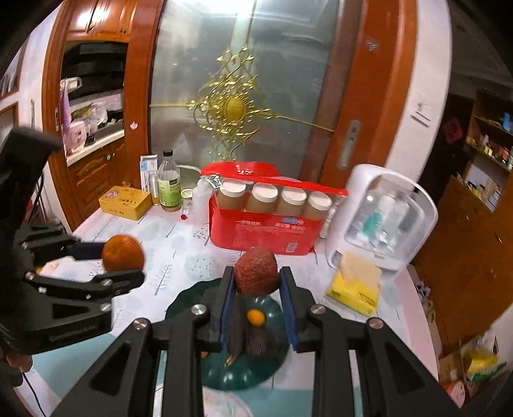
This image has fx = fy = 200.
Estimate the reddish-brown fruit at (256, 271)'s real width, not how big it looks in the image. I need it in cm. 2.5 cm
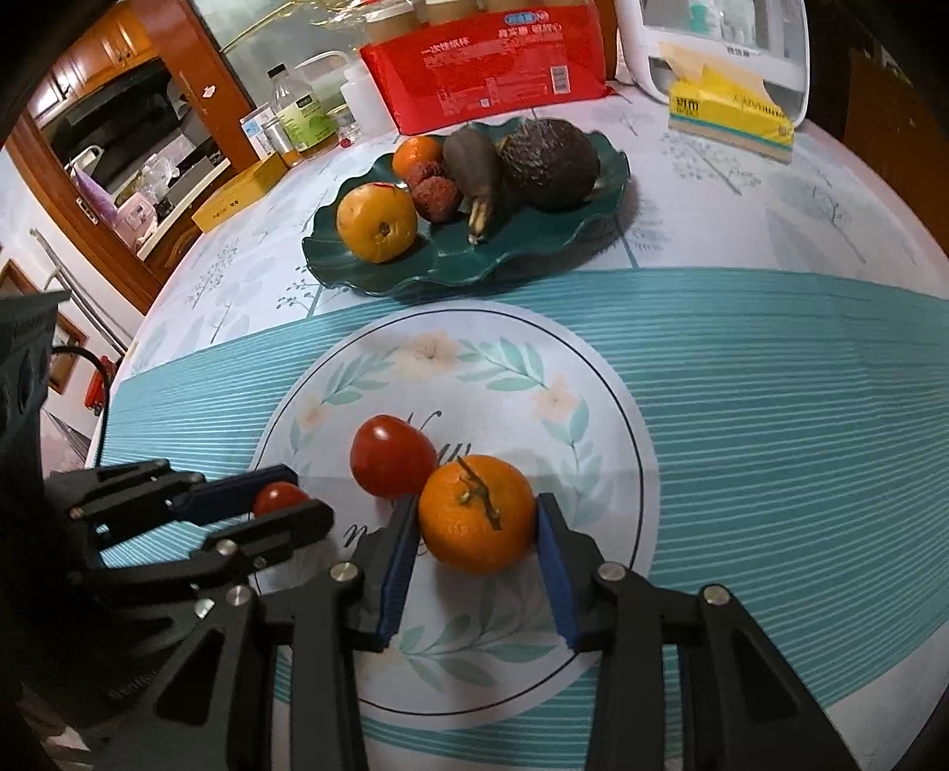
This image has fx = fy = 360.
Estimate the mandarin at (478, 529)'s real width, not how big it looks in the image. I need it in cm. 3.7 cm
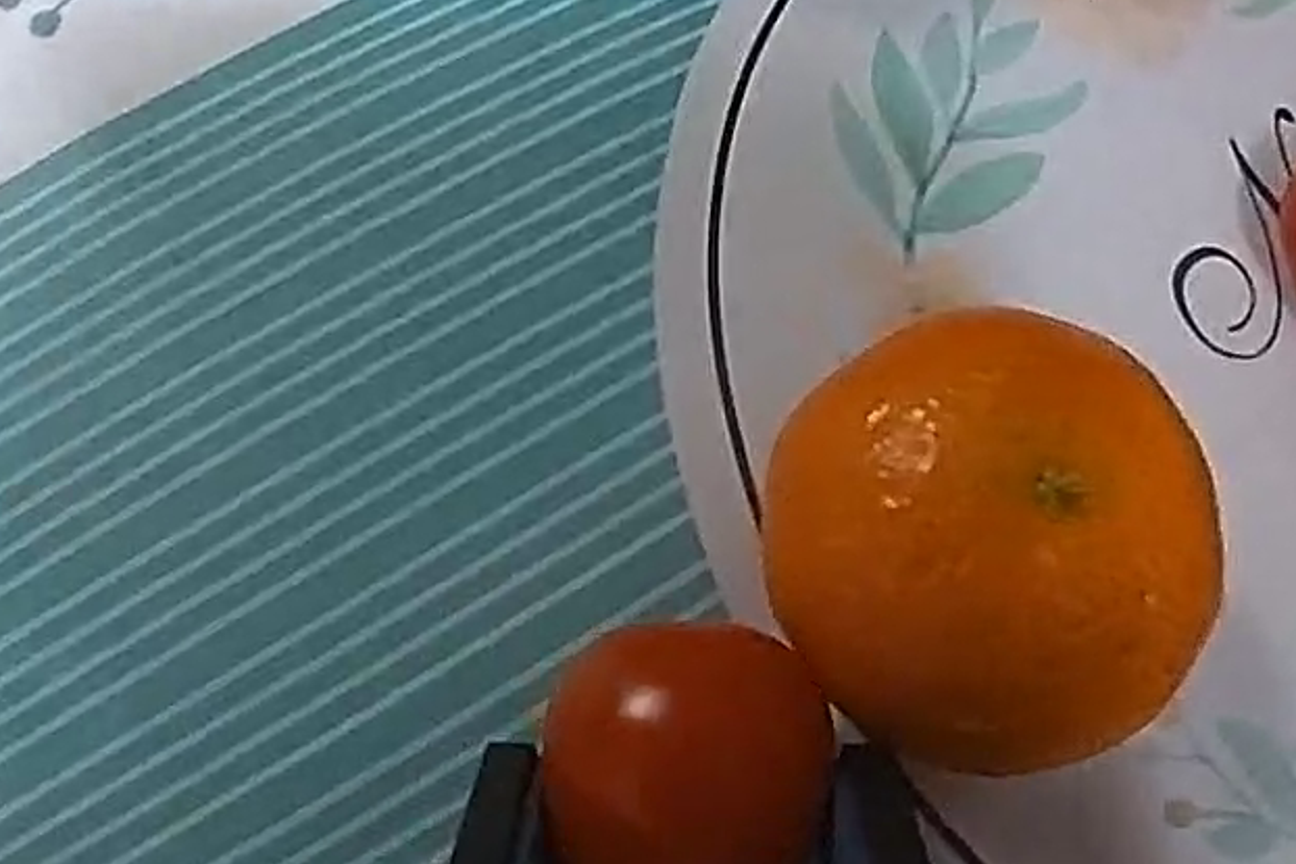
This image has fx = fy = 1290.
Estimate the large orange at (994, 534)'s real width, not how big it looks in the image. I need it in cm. 4.3 cm
